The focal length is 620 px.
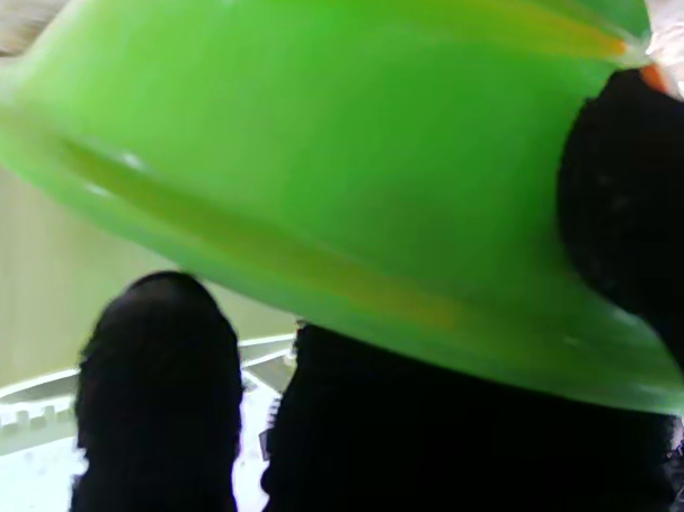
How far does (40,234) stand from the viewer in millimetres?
251

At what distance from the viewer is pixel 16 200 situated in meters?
0.26

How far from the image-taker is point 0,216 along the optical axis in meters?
0.26

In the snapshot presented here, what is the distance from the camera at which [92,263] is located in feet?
0.81

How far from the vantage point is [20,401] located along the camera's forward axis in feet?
0.83

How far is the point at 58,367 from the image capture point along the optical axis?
22.8cm
